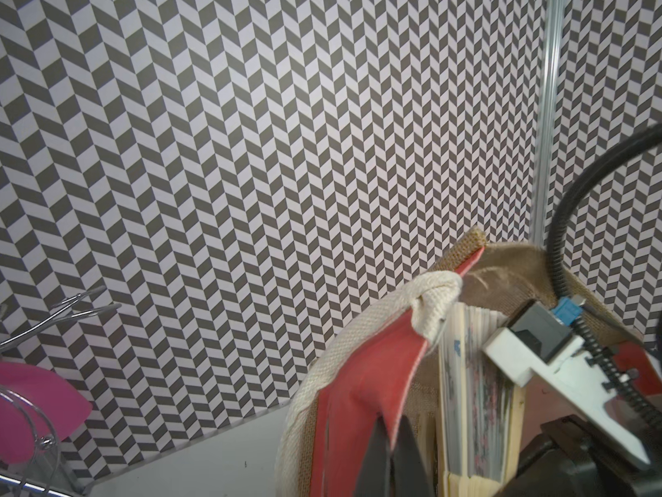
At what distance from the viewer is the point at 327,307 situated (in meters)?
0.629

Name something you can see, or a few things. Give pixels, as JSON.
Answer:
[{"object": "white rope handle", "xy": [426, 296]}]

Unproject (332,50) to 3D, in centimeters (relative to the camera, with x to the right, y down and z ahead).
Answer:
(0.9, -33.5, 52.9)

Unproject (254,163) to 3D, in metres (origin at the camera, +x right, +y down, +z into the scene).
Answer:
(-0.130, -0.140, 0.534)

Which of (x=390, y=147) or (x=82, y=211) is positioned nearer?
(x=82, y=211)

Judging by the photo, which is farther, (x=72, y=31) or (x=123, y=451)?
(x=123, y=451)

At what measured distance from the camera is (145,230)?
19.86 inches

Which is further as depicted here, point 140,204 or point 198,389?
point 198,389

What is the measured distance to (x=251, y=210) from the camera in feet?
1.798

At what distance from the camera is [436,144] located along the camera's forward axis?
62.8 centimetres

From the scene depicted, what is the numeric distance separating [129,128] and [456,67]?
0.622 metres

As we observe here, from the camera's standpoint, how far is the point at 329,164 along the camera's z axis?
0.571m

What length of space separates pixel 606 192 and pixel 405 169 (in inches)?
20.59

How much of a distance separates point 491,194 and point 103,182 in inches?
31.59

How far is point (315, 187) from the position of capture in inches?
22.55

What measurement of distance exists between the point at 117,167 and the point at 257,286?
0.268 m

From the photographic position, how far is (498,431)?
147 millimetres

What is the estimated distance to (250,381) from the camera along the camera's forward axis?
1.994 ft
